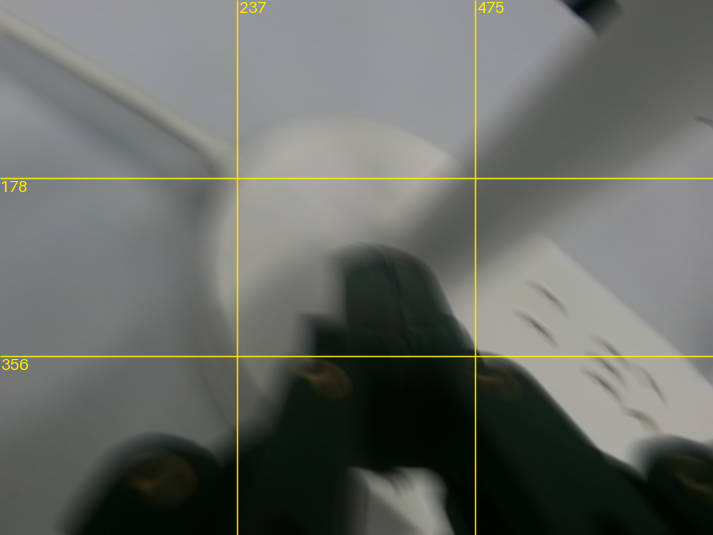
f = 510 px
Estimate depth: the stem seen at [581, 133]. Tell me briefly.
Roughly 0.078 metres.

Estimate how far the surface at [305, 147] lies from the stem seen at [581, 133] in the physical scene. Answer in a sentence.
The distance is about 0.075 metres.

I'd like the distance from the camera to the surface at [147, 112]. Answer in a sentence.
The depth is 0.135 metres.

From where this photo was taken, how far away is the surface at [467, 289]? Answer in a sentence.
Its depth is about 0.100 metres.

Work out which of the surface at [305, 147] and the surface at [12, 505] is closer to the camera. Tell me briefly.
The surface at [12, 505], I think.

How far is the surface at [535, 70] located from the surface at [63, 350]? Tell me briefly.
Just about 0.260 metres.

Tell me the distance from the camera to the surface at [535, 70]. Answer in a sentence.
That's 0.272 metres.

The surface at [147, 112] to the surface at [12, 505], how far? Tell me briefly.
Best guess: 0.099 metres.

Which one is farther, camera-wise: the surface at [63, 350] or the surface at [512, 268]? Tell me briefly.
The surface at [512, 268].

